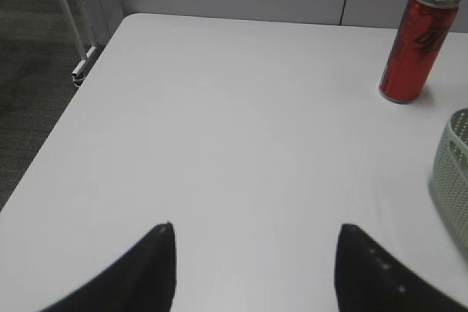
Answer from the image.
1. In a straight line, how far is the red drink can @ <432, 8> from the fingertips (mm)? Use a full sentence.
The straight-line distance between the gripper tips and the red drink can @ <432, 8> is 418 mm.
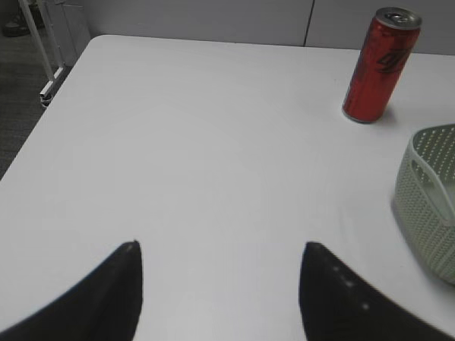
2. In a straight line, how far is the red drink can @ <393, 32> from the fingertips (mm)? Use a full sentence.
The straight-line distance between the gripper tips and the red drink can @ <393, 32> is 419 mm.
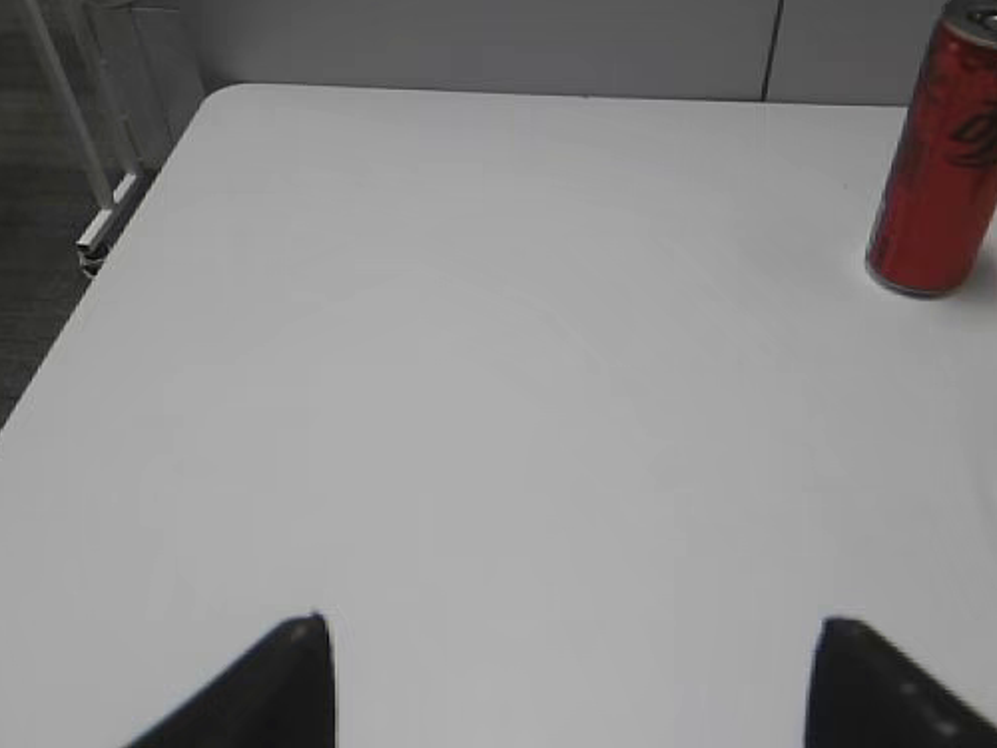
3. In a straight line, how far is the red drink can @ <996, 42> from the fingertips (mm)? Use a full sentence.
The straight-line distance between the gripper tips and the red drink can @ <996, 42> is 419 mm.
